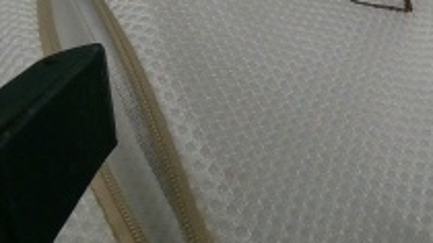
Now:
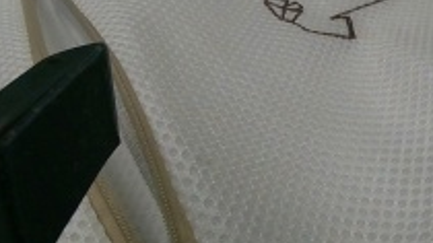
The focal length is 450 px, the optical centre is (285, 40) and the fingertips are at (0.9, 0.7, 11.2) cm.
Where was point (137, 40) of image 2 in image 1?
[158, 14]
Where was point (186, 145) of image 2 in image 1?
[206, 139]
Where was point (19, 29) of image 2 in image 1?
out of view
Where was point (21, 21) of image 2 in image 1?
out of view
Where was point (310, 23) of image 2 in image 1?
out of view
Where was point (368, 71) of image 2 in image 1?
[427, 52]
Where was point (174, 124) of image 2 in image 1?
[191, 113]
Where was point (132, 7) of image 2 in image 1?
out of view
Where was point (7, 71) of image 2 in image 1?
[13, 50]
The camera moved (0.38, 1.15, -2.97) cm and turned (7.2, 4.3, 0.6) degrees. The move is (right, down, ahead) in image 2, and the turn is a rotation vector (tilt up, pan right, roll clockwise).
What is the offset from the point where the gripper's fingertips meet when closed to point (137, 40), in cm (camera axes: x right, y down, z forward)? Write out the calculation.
Match in image 1: (158, 14)
Lens distortion: small
Without the rotation = (158, 14) rotated by (-7.2, -4.3, -0.6) degrees = (121, 72)
Shift in y = 72 - 40 = 32 px
Pixels from centre = 72 - 40 = 32 px
Depth = (focal length * move down - pixels from centre * move ahead) / shift = (450 * 1.15 - 32 * (-2.97)) / 32 = (517.5 - (-95.04)) / 32 = 612.54 / 32 = 19.1 cm
Right of the camera = (x - centre x) * depth / focal length = (137 - 285) * 19.1 / 450 = -6.3 cm
Down from the camera = (y - centre y) * depth / focal length = (40 - 40) * 19.1 / 450 = 0.0 cm
Offset = (right, down, depth) - fingertips = (-6.3, 0.0, 19.1) - (0.9, 0.7, 11.2) = (-7.2, -0.7, 7.9) cm
Is that point where the fingertips would close? no
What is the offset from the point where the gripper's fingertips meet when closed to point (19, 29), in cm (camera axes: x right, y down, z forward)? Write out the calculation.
Match in image 1: out of view, so can't triangulate
Estimated depth ≈ 20.4 cm
Right of the camera = (x - centre x) * depth / focal length = (19 - 285) * 20.4 / 450 = -12.1 cm
Down from the camera = (y - centre y) * depth / focal length = (29 - 40) * 20.4 / 450 = -0.5 cm
Offset = (right, down, depth) - fingertips = (-12.1, -0.5, 20.4) - (0.9, 0.7, 11.2) = (-13.0, -1.2, 9.2) cm
Is that point where the fingertips would close? no
